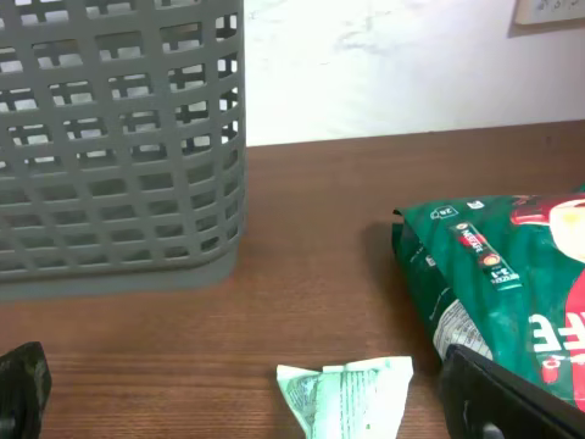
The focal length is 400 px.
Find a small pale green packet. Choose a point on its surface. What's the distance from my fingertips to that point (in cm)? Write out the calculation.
Where the fingertips would meet: pixel (244, 363), depth ≈ 9.5 cm
Small pale green packet: pixel (346, 393), depth ≈ 21.9 cm
Forward = object depth - fingertip depth = 21.9 - 9.5 = 12.4 cm
Right of the fingertips ≈ 5.7 cm
Down from the fingertips ≈ 6.3 cm
Distance = √(forward² + right² + down²) = √(12.4² + 5.7² + 6.3²) = 15.0 cm
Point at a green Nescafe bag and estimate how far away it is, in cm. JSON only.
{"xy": [529, 287], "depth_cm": 23.1}
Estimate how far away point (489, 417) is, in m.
0.077
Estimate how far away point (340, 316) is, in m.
0.320
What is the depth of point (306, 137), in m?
0.606
